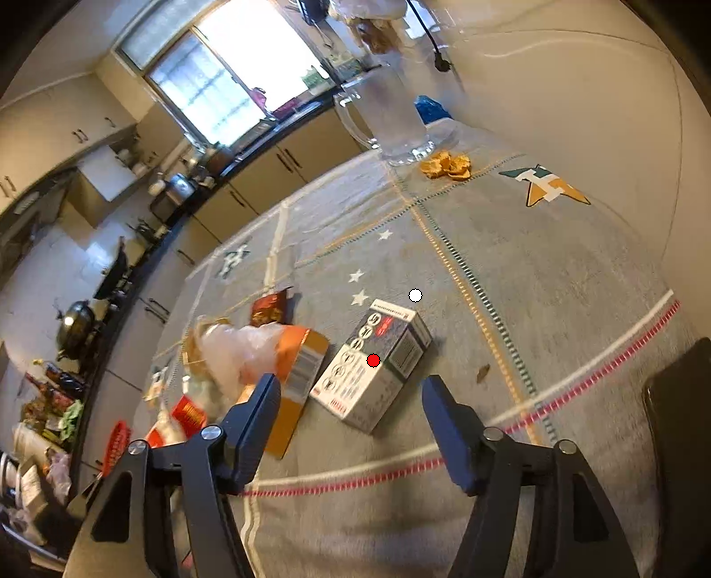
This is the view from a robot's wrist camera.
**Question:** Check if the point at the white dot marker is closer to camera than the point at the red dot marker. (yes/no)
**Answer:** No

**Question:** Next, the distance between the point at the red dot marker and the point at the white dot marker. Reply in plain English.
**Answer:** Best guess: 8.0 centimeters.

